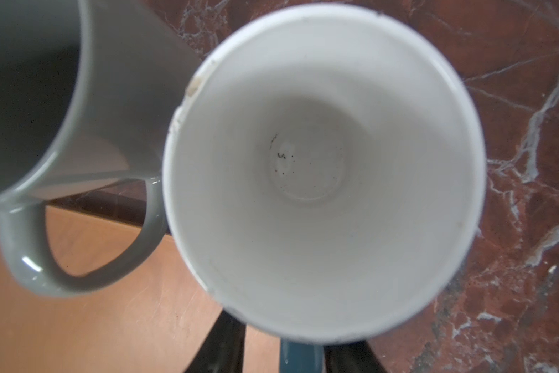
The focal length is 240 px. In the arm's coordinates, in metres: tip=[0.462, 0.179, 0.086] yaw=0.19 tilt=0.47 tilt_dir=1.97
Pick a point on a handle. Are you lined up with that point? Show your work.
Handle: pixel (37, 271)
Going straight down, the gripper lands at: (290, 239)
Error right in the image ≈ -0.073 m
Error up in the image ≈ 0.019 m, after correcting for the viewing angle (in raw pixels, the point is below the landing spot)
Image right, in the arm's axes = (cos(yaw), sin(yaw)) = (cos(0.19), sin(0.19)) = (0.982, 0.189)
Image up, in the arm's axes = (-sin(yaw), cos(yaw)) = (-0.189, 0.982)
Move = error right × image right + error up × image up = -0.073 × (0.982, 0.189) + 0.019 × (-0.189, 0.982) = (-0.075, 0.005) m
Target = tip + move = (0.462, 0.179) + (-0.075, 0.005) = (0.387, 0.184) m
Length of the move = √((-0.075)² + 0.005²) = 0.075 m
Lined up (within 0.02 m)? 0.075 ≥ 0.02, so no
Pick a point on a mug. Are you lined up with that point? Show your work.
Mug: pixel (25, 23)
Going straight down, the gripper lands at: (290, 239)
Error right in the image ≈ -0.095 m
Error up in the image ≈ 0.101 m
Image right, in the arm's axes = (cos(yaw), sin(yaw)) = (cos(0.19), sin(0.19)) = (0.982, 0.189)
Image up, in the arm's axes = (-sin(yaw), cos(yaw)) = (-0.189, 0.982)
Move = error right × image right + error up × image up = -0.095 × (0.982, 0.189) + 0.101 × (-0.189, 0.982) = (-0.112, 0.081) m
Target = tip + move = (0.462, 0.179) + (-0.112, 0.081) = (0.350, 0.260) m
Length of the move = √((-0.112)² + 0.081²) = 0.138 m
Lined up (within 0.02 m)? 0.138 ≥ 0.02, so no
